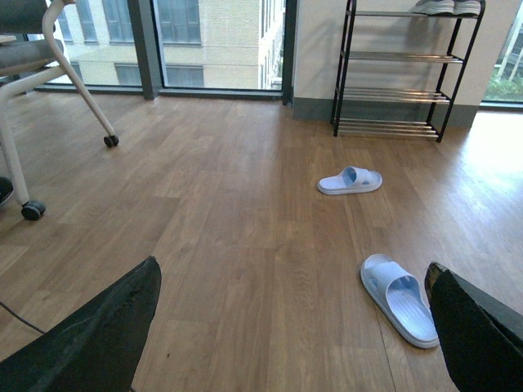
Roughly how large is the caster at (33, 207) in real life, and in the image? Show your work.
Actual span ≈ 5.9 cm
Opposite edges: (28, 220), (37, 201)
Span in the image = √((37 − 28)² + (220 − 201)²) = 21 px
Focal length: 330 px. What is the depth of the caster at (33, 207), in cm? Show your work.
Depth = focal length × actual span / span in the image = 330 × 5.9 / 21 = 92.7 cm
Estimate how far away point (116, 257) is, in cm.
82.1
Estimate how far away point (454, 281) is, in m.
0.085
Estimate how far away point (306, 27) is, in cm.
139.0
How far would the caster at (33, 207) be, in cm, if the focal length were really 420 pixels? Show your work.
Depth = focal length × actual span / span in the image = 420 × 5.9 / 21 = 118.0 cm
